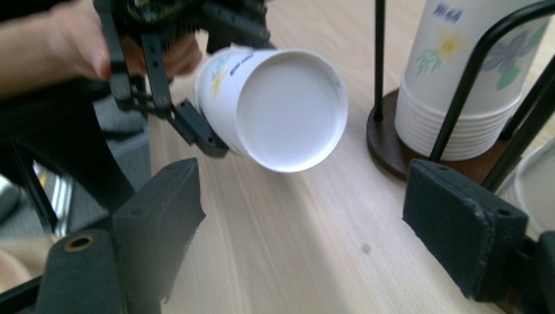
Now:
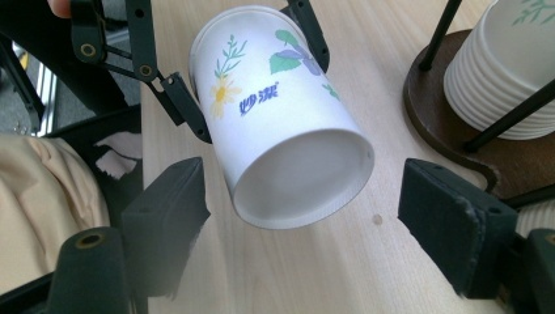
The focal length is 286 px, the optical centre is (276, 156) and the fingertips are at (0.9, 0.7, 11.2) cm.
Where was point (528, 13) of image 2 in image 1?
[421, 67]
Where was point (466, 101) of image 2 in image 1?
[413, 136]
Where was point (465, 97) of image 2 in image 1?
[411, 133]
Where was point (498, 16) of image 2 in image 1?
[408, 74]
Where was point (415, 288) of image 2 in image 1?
[413, 306]
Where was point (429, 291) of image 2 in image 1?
[426, 306]
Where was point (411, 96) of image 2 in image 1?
[372, 140]
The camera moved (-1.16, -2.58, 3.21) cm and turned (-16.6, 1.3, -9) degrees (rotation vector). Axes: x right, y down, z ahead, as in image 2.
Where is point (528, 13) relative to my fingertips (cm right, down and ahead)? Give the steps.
Match in image 1: (421, 67)
Lens distortion: small
With the camera's turn undone = (421, 67) rotated by (16.6, -1.3, 9) degrees = (452, -5)
Shift in x = 452 − 528 = -76 px
Pixels from centre = 452 − 276 = 176 px
Depth = (focal length × move right − pixels from centre × move ahead) ÷ shift = (286 × (-1.16) − 176 × 3.21) ÷ (-76) = (-331.76 − 564.96) ÷ (-76) = -896.72 ÷ (-76) = 11.8 cm
Right of the camera = (x − centre x) × depth ÷ focal length = (528 − 276) × 11.8 ÷ 286 = 10.4 cm
Down from the camera = (y − centre y) × depth ÷ focal length = (13 − 156) × 11.8 ÷ 286 = -5.9 cm
Offset = (right, down, depth) − fingertips = (10.4, -5.9, 11.8) − (0.9, 0.7, 11.2) = (9.5, -6.6, 0.6) cm
Would the fingertips close on that exact spot? no
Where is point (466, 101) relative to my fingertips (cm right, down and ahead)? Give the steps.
Match in image 1: (413, 136)
Lens distortion: small
With the camera's turn undone = (413, 136) rotated by (16.6, -1.3, 9) degrees = (420, 73)
Shift in x = 420 − 466 = -46 px
Pixels from centre = 420 − 276 = 144 px
Depth = (focal length × move right − pixels from centre × move ahead) ÷ shift = (286 × (-1.16) − 144 × 3.21) ÷ (-46) = (-331.76 − 462.24) ÷ (-46) = -794 ÷ (-46) = 17.3 cm
Right of the camera = (x − centre x) × depth ÷ focal length = (466 − 276) × 17.3 ÷ 286 = 11.5 cm
Down from the camera = (y − centre y) × depth ÷ focal length = (101 − 156) × 17.3 ÷ 286 = -3.3 cm
Offset = (right, down, depth) − fingertips = (11.5, -3.3, 17.3) − (0.9, 0.7, 11.2) = (10.6, -4.0, 6.1) cm
Would the fingertips close on that exact spot? no
